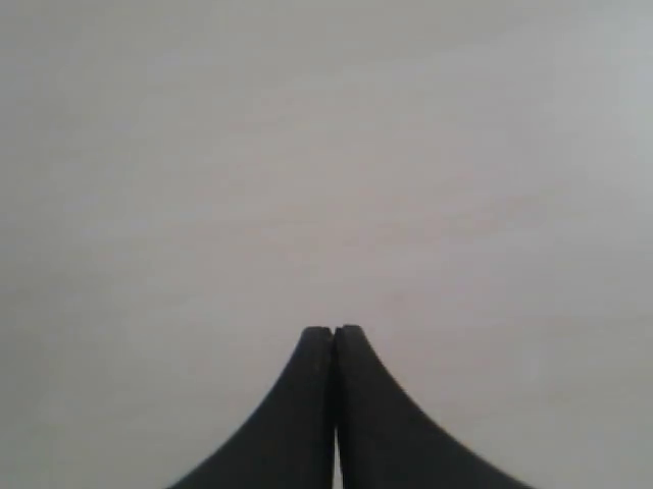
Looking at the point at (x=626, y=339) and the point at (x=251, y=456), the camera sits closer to the point at (x=251, y=456).
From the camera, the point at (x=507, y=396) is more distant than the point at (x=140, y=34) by 4.6 cm.
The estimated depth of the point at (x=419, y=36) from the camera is 21.5 cm.
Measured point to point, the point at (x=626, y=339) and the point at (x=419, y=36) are 17.6 cm apart.
